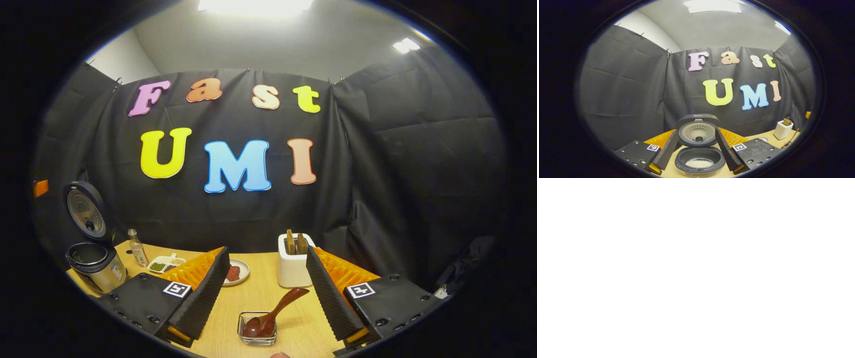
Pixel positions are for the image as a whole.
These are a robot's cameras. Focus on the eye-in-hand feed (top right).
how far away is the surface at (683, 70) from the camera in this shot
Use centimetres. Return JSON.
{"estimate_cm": 106.3}
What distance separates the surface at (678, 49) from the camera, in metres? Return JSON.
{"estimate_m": 2.738}
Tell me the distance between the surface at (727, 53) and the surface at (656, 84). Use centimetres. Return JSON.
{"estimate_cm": 113.1}
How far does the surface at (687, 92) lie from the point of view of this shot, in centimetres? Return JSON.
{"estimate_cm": 93.6}
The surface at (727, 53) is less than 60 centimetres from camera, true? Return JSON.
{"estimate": false}
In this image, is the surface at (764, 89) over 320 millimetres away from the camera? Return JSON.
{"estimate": true}
